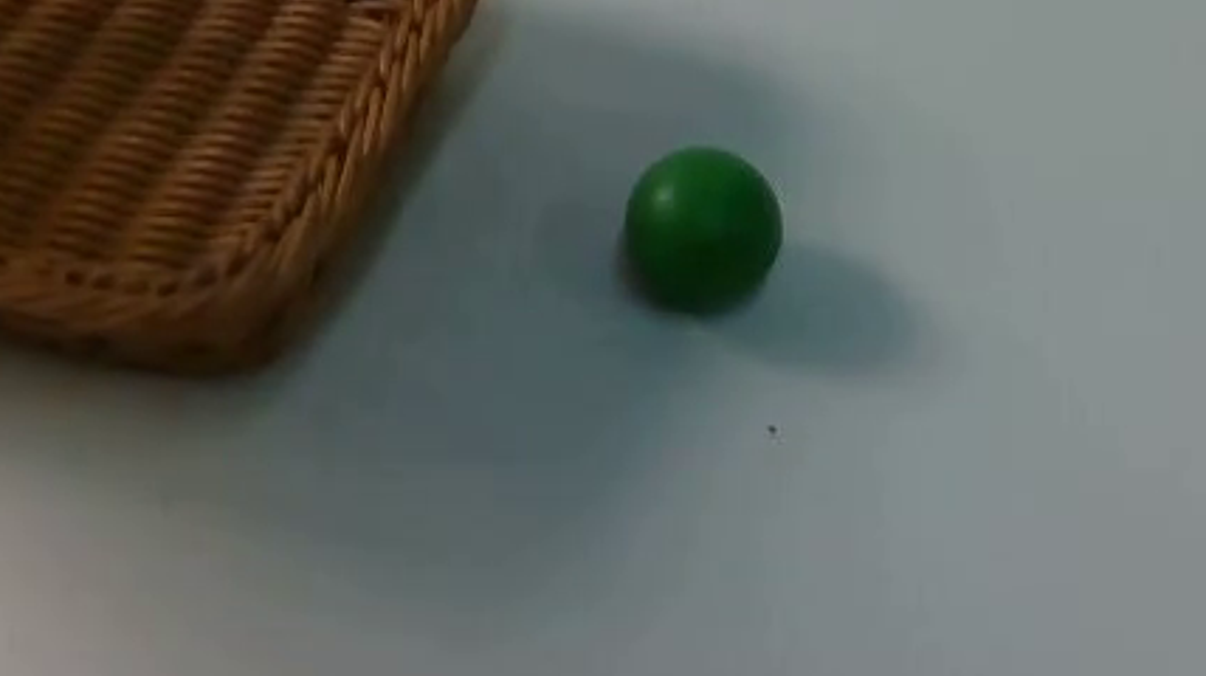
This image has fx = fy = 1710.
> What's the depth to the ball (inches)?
18.6 inches
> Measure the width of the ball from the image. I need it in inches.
1.8 inches
